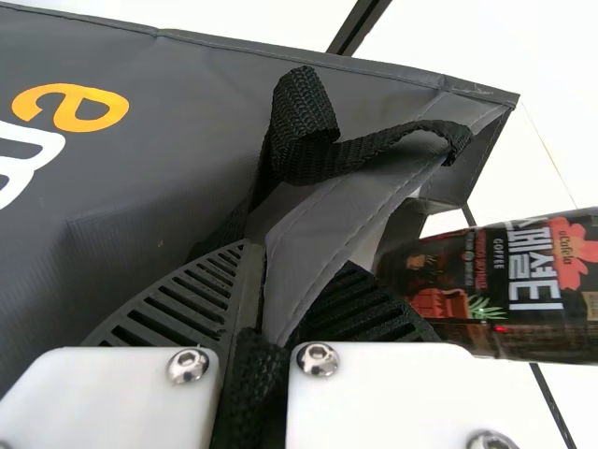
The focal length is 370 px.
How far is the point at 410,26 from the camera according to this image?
0.423m

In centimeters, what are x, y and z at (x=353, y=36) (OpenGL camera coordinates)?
(6.1, 20.5, -40.8)

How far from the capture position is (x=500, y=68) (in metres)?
0.573

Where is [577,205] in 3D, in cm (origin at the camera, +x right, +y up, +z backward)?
(51.1, 2.5, -66.1)

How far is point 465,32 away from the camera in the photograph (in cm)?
46.3

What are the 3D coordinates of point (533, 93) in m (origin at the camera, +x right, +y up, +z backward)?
(0.450, 0.242, -0.694)

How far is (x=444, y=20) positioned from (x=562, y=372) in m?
0.478

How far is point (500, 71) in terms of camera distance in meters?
0.582

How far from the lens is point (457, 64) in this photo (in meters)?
0.525

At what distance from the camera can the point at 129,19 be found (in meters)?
0.308

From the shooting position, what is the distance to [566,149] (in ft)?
2.175

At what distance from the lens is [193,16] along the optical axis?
0.328 m

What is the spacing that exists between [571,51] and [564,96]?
0.089 m

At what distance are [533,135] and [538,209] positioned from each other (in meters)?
0.172

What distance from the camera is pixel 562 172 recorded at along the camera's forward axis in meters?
0.676

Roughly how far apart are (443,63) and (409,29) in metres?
0.112
